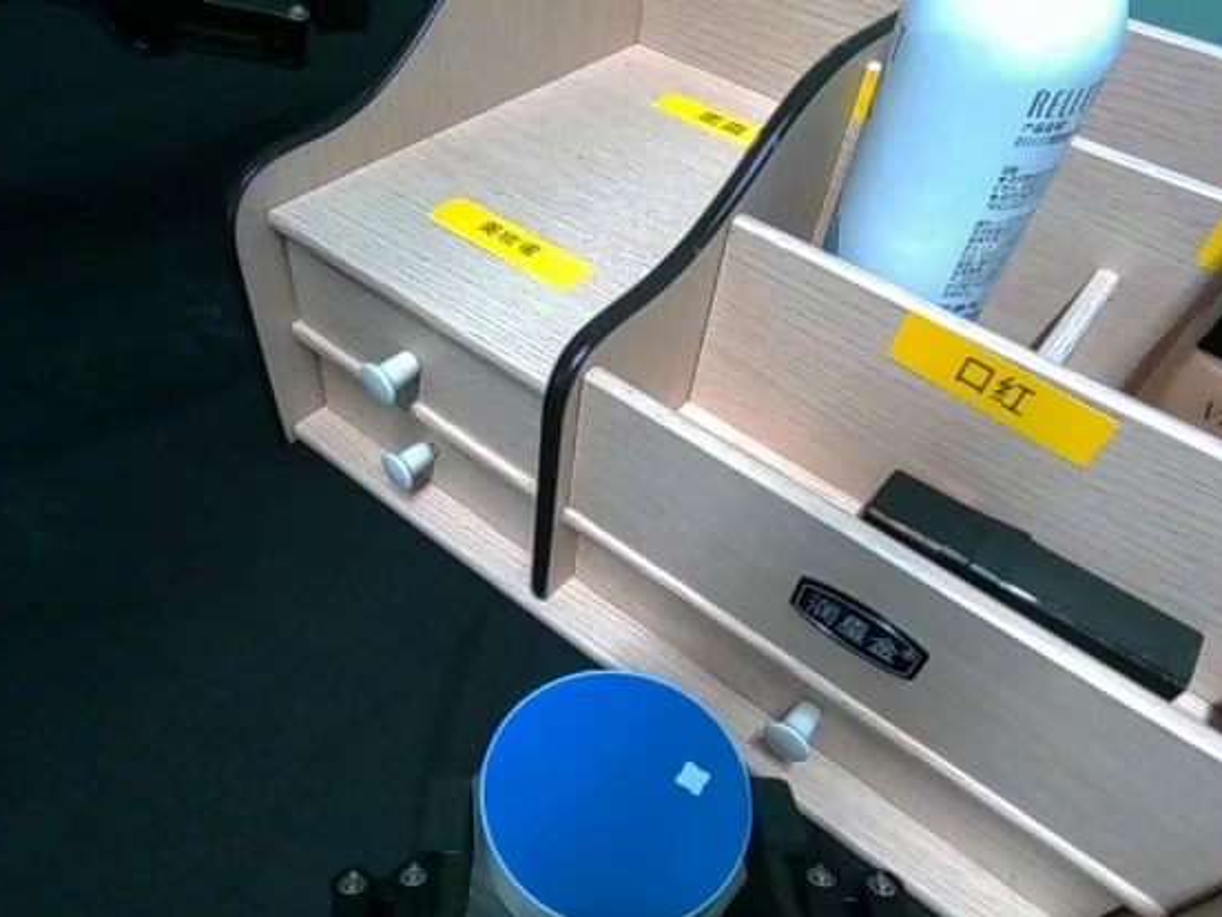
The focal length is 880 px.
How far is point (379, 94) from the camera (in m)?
0.25
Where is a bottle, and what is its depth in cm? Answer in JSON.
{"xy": [990, 83], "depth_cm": 17.0}
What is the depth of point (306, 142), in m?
0.24
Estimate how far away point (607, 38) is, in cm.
31.2
